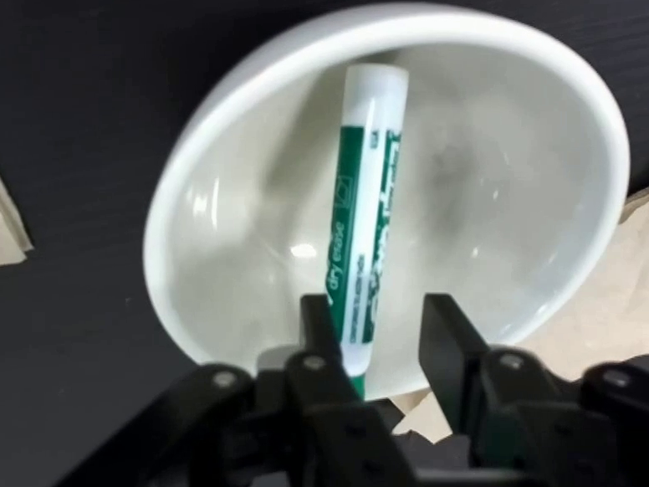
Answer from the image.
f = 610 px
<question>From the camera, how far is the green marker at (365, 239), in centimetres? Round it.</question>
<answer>17 cm</answer>
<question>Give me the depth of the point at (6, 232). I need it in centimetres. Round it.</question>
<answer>20 cm</answer>
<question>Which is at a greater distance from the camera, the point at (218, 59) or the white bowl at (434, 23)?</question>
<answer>The point at (218, 59)</answer>
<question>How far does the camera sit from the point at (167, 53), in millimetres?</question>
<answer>179 mm</answer>
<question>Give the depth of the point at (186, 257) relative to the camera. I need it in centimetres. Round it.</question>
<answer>16 cm</answer>
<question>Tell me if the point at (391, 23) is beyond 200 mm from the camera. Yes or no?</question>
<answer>No</answer>
